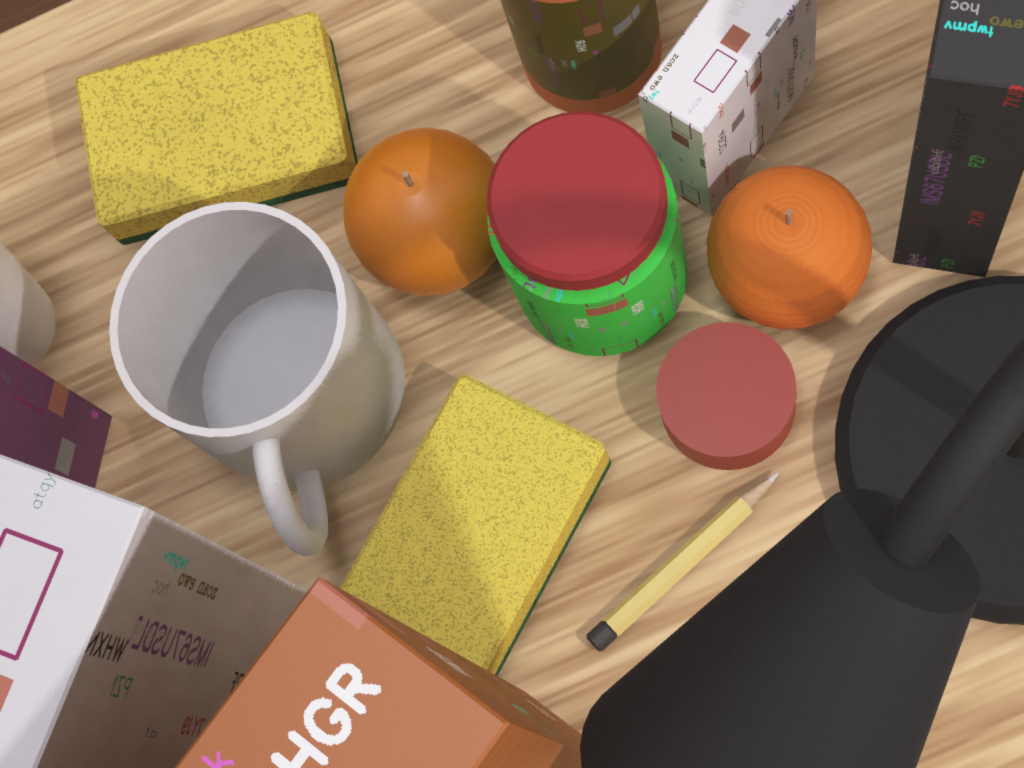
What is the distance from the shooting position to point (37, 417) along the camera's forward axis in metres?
0.640

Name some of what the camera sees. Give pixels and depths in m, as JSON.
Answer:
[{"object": "box", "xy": [727, 91], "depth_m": 0.607}]

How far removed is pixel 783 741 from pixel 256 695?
0.395ft

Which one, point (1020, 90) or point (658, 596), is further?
point (658, 596)

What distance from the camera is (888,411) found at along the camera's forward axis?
0.639 metres

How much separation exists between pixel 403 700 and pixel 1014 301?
1.222ft

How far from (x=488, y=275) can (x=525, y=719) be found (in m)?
0.308

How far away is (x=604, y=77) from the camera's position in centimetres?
67.5

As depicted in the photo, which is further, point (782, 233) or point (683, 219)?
point (683, 219)

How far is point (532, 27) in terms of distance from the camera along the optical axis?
25.16 inches

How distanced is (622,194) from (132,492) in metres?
0.245

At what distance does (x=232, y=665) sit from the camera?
0.500 m

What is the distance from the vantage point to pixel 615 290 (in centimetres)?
60.6

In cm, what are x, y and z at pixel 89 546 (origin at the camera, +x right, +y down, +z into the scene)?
(-10.1, 3.9, 40.6)

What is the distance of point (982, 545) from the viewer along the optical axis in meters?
0.621

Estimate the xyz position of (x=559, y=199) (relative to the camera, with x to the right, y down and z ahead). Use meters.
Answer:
(0.017, -0.065, 0.598)

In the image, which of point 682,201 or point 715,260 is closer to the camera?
point 715,260

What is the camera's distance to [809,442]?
659 mm
